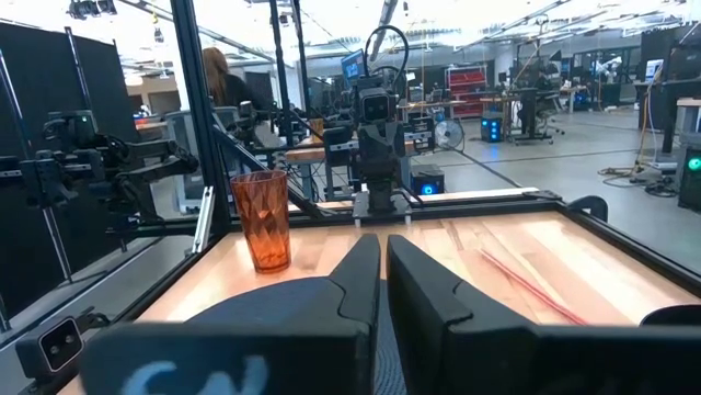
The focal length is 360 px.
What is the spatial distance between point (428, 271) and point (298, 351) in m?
0.049

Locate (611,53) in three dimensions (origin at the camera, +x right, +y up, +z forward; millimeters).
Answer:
(3673, 1965, 4901)

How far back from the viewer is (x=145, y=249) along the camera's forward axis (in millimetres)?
3155

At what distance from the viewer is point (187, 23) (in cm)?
69.3

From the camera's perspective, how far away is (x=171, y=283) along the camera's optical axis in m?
0.598

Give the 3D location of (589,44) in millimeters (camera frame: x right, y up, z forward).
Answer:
(3395, 2106, 4943)

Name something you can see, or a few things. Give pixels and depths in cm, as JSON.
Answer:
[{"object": "orange cup", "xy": [263, 219], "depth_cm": 57.5}]

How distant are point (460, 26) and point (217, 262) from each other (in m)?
5.092

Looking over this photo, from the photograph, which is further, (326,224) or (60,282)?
(60,282)

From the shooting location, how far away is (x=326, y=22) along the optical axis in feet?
15.046

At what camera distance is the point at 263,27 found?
458.1 cm

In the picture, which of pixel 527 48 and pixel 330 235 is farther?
pixel 527 48

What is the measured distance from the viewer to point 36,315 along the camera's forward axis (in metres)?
2.197

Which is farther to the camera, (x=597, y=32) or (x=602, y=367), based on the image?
(x=597, y=32)

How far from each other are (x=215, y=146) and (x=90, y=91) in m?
2.657

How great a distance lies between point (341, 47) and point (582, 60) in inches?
135.09

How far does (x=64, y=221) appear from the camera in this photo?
102.79 inches

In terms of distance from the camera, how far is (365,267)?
0.263ft
